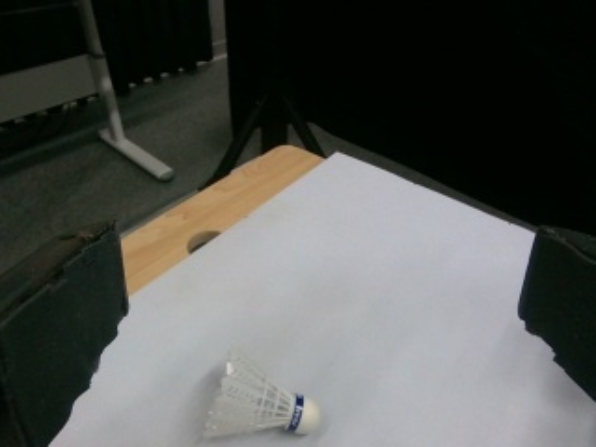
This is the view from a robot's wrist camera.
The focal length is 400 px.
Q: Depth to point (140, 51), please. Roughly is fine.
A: 87 in
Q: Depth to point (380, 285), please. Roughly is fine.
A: 16 in
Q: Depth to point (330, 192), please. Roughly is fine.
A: 21 in
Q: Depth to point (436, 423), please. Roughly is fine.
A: 12 in
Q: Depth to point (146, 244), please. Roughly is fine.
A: 18 in
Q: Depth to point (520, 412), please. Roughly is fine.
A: 13 in
